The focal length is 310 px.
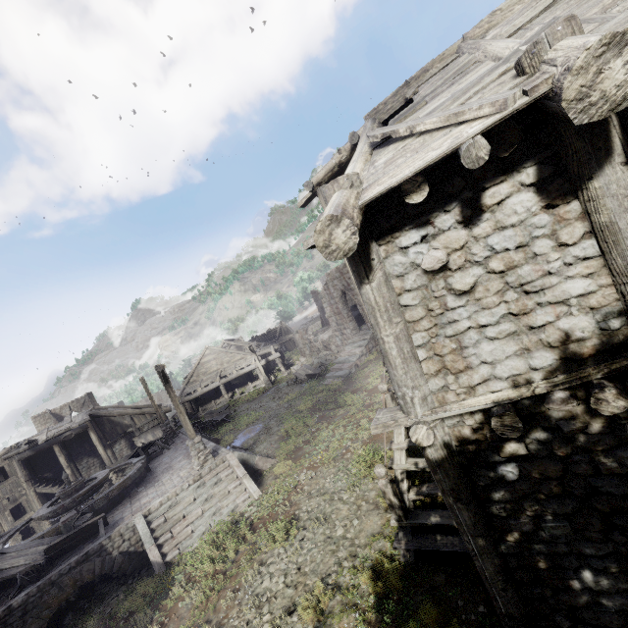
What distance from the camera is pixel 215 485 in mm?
12516

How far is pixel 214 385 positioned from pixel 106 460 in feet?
36.6

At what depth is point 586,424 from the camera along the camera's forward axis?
11.4 ft

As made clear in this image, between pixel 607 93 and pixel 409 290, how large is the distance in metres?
2.45

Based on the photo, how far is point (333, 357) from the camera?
2911 centimetres

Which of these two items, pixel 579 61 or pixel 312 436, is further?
pixel 312 436

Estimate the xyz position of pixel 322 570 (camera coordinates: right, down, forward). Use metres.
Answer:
(0.20, 6.14, 7.51)

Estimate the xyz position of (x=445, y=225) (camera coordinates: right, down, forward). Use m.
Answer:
(1.61, -1.09, 3.84)

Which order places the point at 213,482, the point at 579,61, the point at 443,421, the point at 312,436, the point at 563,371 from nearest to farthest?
the point at 579,61 → the point at 563,371 → the point at 443,421 → the point at 213,482 → the point at 312,436

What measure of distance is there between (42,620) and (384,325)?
14077 mm

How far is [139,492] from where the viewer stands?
1412cm

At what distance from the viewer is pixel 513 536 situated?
161 inches

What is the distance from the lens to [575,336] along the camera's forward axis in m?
3.43

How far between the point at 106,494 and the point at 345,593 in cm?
1192

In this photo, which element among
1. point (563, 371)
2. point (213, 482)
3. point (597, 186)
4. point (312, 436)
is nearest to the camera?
point (597, 186)

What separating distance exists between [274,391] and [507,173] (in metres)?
27.9

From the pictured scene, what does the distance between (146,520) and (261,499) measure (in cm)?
412

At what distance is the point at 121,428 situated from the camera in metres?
27.8

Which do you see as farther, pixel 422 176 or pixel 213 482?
pixel 213 482

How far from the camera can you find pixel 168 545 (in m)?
10.8

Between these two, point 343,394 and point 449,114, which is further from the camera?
point 343,394

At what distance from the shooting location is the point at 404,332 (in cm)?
422

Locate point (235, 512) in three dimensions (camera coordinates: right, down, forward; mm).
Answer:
(-2867, 7302, 11539)
